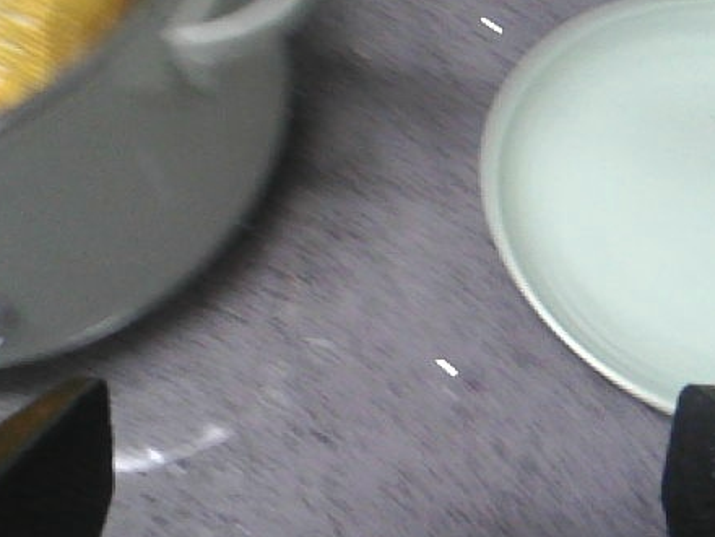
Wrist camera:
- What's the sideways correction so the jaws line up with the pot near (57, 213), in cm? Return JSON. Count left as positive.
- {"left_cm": 10.3}
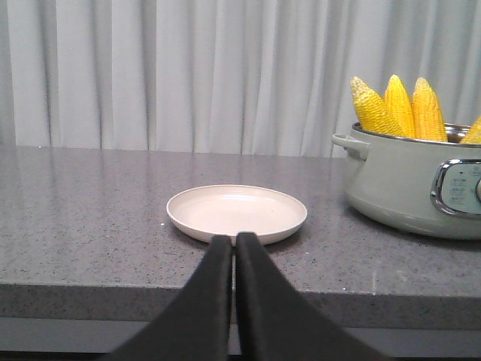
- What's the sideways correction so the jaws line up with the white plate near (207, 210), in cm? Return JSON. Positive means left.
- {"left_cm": 3.2}
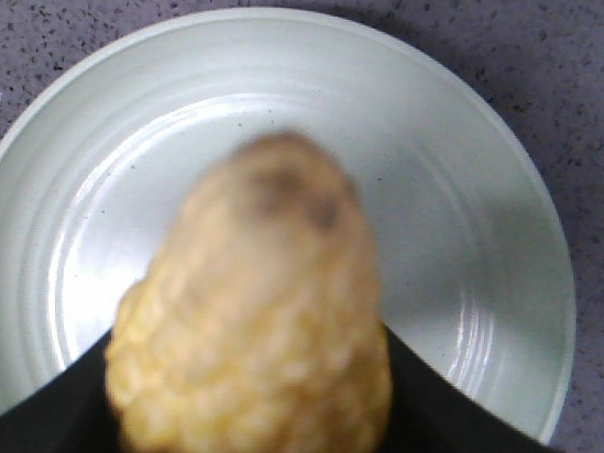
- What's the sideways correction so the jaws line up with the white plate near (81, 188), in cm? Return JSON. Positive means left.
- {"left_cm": 5.9}
